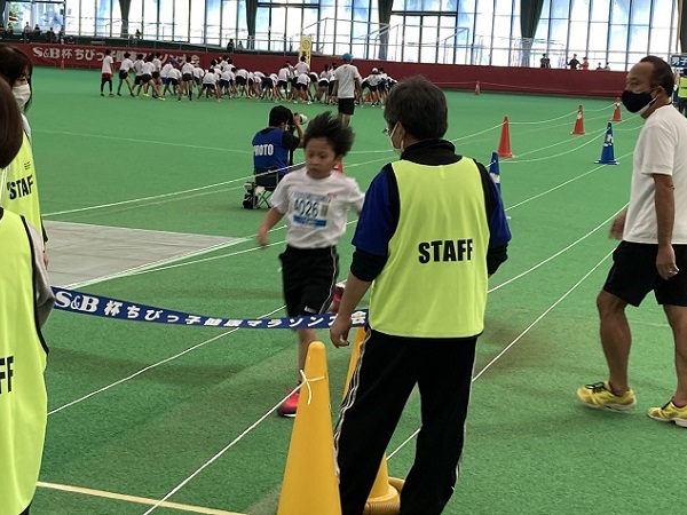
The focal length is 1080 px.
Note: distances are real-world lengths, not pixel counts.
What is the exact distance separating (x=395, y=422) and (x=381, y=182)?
953 millimetres

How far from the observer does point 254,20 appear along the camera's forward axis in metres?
68.5

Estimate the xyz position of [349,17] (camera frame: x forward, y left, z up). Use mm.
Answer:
(66260, -387, 14745)

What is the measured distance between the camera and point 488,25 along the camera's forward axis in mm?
63364

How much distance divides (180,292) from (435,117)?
5.48 metres

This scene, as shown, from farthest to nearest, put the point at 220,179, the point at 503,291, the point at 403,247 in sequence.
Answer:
the point at 220,179, the point at 503,291, the point at 403,247

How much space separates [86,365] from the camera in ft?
22.6

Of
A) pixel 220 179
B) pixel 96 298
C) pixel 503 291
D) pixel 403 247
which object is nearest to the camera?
pixel 403 247

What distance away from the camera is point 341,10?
219 ft

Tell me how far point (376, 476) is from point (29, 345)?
2.09 meters

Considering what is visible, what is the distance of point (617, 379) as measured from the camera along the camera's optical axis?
21.1 ft

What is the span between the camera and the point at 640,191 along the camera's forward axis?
6076 millimetres

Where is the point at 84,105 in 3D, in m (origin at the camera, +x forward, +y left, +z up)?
(31.89, 7.70, 4.50)

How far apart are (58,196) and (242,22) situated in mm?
56399

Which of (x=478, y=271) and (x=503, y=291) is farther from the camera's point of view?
(x=503, y=291)

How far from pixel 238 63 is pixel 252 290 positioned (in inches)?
1754

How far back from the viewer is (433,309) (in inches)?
160

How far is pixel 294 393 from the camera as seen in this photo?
618 centimetres

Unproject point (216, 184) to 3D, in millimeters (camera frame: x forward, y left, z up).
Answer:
(16555, 1946, 1118)

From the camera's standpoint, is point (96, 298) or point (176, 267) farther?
point (176, 267)

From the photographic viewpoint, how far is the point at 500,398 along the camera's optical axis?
6614mm

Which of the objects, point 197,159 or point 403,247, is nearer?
point 403,247

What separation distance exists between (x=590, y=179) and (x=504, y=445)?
1454 centimetres
